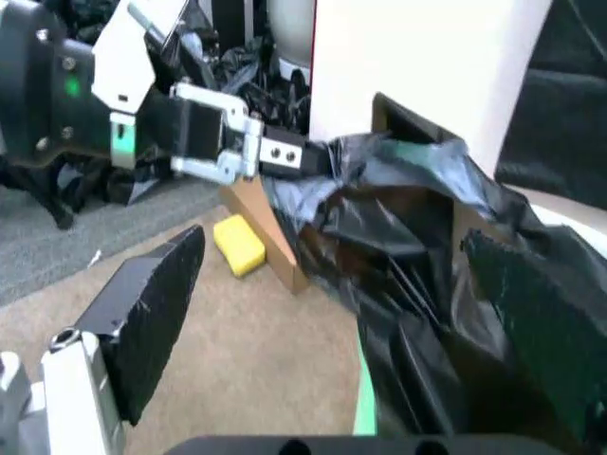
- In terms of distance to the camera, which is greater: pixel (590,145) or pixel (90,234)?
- Probably pixel (90,234).
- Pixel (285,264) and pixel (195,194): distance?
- Best guess: 312mm.
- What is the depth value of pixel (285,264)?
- 577mm.
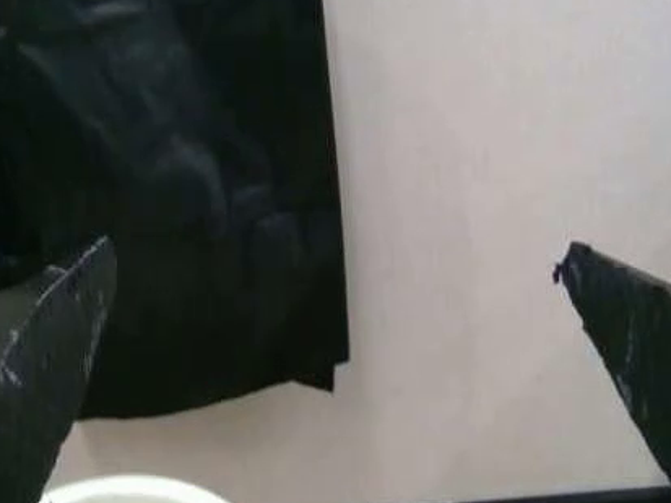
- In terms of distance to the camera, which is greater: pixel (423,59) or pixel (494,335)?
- Probably pixel (494,335).
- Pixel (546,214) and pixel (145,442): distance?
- Best guess: 433mm.
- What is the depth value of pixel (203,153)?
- 384mm.
